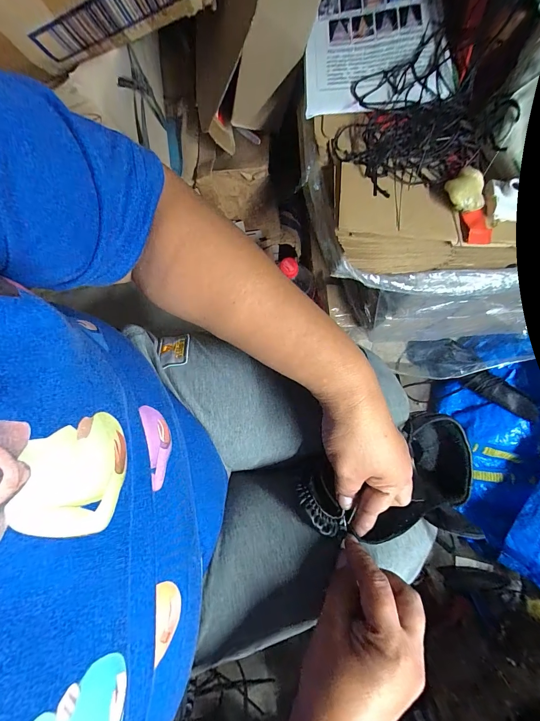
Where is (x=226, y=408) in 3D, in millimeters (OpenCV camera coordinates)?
(-43, 47, 304)

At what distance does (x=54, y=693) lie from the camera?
0.109 meters

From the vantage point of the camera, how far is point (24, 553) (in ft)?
0.374

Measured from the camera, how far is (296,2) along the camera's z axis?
29.8 cm

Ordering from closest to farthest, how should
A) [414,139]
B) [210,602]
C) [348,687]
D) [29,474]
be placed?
1. [29,474]
2. [348,687]
3. [210,602]
4. [414,139]

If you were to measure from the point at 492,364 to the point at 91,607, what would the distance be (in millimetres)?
557

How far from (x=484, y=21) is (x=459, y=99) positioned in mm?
72

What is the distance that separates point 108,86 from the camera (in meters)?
0.349

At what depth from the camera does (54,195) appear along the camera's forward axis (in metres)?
0.171

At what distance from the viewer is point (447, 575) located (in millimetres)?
649

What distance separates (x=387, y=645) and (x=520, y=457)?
23.81 inches

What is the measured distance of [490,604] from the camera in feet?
1.944

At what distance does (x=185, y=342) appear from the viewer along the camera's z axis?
330mm

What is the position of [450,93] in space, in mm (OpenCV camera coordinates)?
(190, -280, 327)

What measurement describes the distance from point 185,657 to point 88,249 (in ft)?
0.847

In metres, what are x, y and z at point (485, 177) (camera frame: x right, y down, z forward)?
(0.228, -0.193, 0.329)

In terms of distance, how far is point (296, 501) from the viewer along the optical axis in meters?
0.300

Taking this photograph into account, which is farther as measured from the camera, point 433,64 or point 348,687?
point 433,64

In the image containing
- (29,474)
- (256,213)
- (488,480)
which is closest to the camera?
(29,474)

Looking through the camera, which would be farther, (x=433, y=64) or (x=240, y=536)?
(x=433, y=64)

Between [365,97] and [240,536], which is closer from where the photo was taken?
[240,536]

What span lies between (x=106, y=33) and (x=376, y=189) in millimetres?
317

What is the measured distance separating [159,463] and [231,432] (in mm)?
113
